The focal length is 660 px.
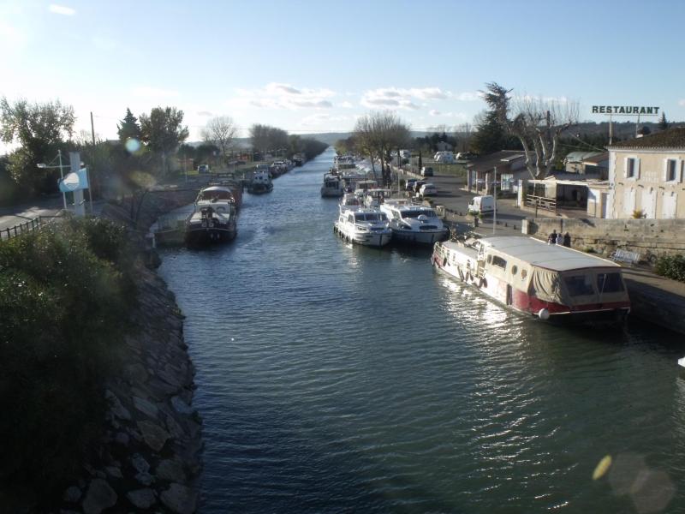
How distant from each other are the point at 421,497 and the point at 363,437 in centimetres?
255

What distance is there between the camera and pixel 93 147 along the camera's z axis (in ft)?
163

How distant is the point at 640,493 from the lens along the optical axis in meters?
12.3

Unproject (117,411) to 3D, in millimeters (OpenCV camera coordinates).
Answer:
(-4412, 3034, 12891)

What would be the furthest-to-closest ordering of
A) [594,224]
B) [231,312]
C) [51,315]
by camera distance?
1. [594,224]
2. [231,312]
3. [51,315]

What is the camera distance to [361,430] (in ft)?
48.8

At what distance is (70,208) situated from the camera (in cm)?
3788

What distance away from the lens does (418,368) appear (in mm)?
18734

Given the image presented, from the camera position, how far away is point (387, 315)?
24.1 m

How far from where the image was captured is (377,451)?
1388cm

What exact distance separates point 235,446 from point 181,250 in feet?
91.3

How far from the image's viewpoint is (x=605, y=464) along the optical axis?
43.6 ft

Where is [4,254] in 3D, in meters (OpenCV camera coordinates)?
(-7.06, -0.06, 13.72)

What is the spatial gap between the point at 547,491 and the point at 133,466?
301 inches

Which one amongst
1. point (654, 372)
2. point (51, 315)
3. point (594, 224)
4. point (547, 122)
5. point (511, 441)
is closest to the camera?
point (51, 315)

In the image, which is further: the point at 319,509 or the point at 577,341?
the point at 577,341

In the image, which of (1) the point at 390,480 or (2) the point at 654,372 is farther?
(2) the point at 654,372

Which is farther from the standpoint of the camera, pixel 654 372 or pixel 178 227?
pixel 178 227

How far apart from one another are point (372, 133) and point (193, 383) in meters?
64.0

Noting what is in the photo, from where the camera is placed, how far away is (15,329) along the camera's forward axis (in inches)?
388

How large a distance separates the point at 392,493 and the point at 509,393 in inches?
229

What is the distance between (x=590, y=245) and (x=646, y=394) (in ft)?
45.3

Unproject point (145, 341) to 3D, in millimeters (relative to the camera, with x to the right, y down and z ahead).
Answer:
(-5616, 2400, 18688)
